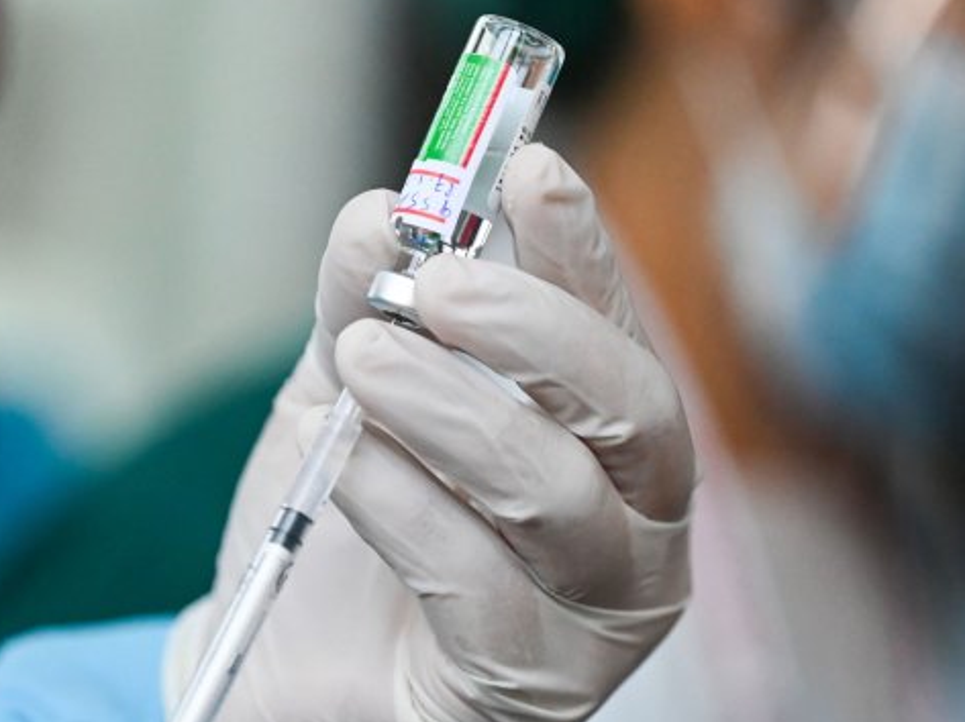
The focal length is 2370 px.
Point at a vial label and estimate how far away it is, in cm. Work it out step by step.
Pixel: (458, 145)
Endpoints: (423, 227), (494, 58)
Size in the image = sqrt((494 - 423)^2 + (227 - 58)^2) = 183 px
True size ≈ 3.6 cm
Distance from the camera = focal length * true size / size in the image = 2370 * 3.6 / 183 = 46.6 cm
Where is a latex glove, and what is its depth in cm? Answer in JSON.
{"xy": [447, 537], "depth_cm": 47.9}
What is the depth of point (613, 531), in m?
0.480
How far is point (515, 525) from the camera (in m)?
0.474
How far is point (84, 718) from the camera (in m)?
0.555
